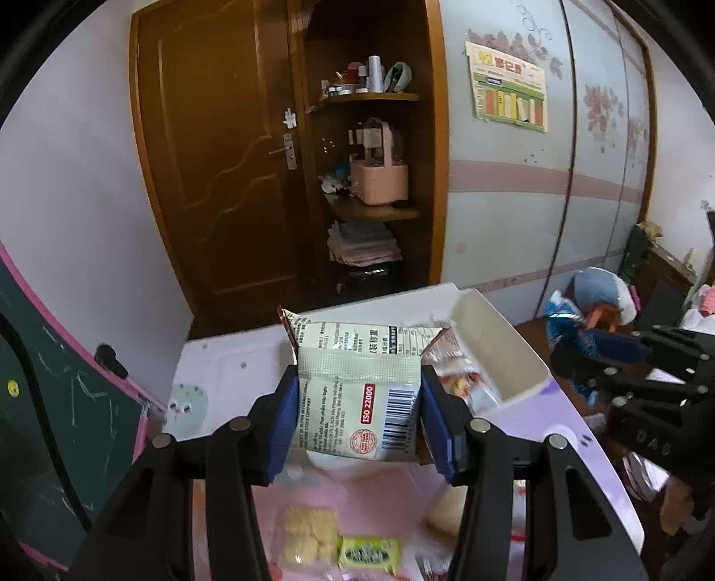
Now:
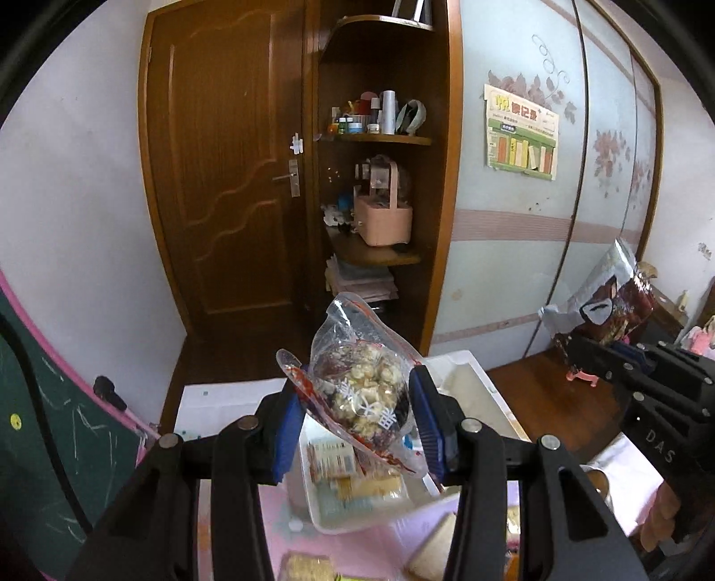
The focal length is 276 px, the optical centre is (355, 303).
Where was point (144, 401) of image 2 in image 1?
[152, 383]
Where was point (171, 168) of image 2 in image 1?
[167, 153]
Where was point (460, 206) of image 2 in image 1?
[453, 157]
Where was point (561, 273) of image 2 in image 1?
[564, 228]
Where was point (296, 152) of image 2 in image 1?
[290, 126]
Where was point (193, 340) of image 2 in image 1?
[200, 324]
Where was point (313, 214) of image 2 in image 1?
[312, 185]
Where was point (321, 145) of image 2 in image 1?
[314, 117]
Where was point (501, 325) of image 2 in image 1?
[508, 281]
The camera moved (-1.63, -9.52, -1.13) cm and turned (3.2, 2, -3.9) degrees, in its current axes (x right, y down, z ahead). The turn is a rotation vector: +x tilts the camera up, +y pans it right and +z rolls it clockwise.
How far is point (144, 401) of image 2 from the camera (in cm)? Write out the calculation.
Same point in image 1: (152, 383)
Lens distortion: too large to triangulate
Estimated depth: about 90.6 cm
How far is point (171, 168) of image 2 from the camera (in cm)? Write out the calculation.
Same point in image 1: (167, 153)
Lens distortion: too large to triangulate
Estimated depth: about 102.6 cm
